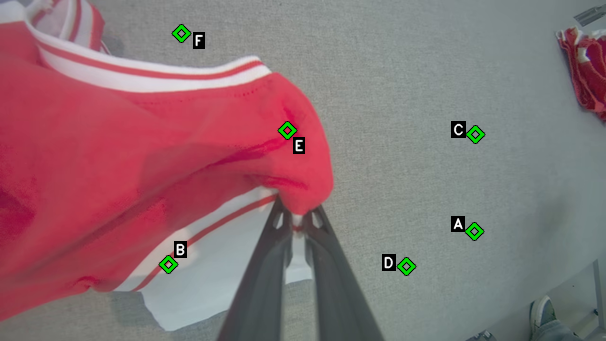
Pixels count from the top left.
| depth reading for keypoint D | 22.9 cm. |
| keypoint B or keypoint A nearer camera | Keypoint B. |
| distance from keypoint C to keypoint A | 11.1 cm. |
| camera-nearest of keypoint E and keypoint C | Keypoint E. |
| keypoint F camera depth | 18.4 cm. |
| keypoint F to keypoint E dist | 14.4 cm. |
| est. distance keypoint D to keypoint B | 20.7 cm. |
